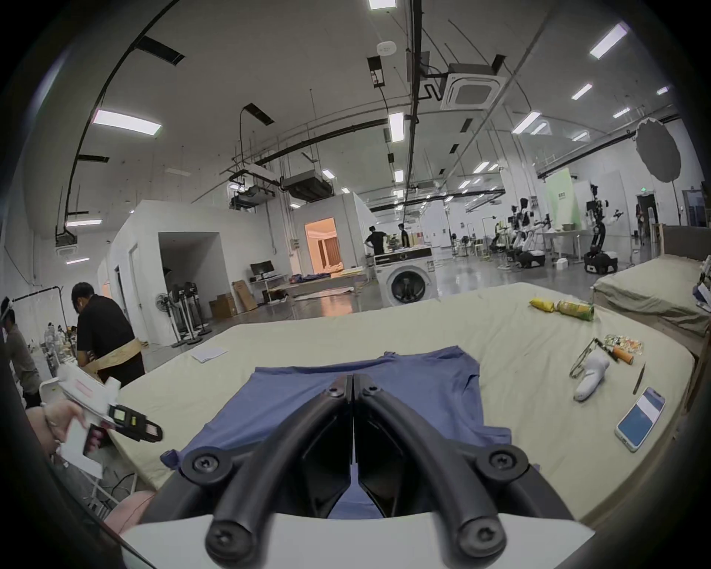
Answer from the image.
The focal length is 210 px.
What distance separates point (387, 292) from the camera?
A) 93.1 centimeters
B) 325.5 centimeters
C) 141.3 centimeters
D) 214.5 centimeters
D
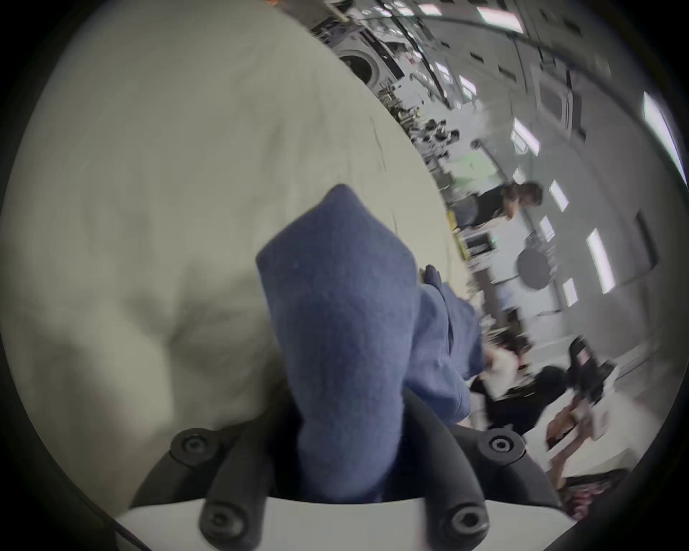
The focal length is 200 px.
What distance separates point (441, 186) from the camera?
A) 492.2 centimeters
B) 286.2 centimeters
A
